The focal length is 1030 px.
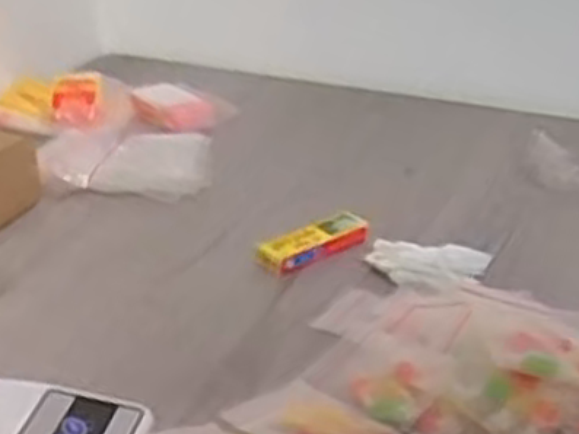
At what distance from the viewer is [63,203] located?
81.2 cm

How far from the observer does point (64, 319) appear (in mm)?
698

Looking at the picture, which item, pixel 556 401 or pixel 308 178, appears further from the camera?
pixel 308 178

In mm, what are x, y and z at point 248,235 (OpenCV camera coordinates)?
(-31, 14, 783)

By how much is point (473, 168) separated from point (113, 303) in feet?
1.010

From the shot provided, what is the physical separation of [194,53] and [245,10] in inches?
4.68

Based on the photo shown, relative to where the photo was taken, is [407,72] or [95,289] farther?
[407,72]

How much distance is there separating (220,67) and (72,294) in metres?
0.446

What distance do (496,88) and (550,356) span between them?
453 mm

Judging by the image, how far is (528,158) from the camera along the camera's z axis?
0.827 meters

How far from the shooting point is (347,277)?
70.7 cm

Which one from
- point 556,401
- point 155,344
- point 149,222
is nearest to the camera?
point 556,401

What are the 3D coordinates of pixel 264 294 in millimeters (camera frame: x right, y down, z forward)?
(-17, 53, 702)

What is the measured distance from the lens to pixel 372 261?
71.6 cm

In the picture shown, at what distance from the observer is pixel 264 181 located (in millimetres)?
822

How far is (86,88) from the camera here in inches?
38.00

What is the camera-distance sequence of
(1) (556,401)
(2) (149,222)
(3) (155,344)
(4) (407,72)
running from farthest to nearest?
1. (4) (407,72)
2. (2) (149,222)
3. (3) (155,344)
4. (1) (556,401)

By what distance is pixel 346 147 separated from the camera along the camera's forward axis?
2.766 feet

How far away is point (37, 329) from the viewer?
695 millimetres

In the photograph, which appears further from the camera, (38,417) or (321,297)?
(321,297)

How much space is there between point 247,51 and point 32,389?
0.566 m

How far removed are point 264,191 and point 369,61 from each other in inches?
10.67

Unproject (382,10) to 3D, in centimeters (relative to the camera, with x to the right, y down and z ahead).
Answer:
(8.1, -18.0, 89.8)
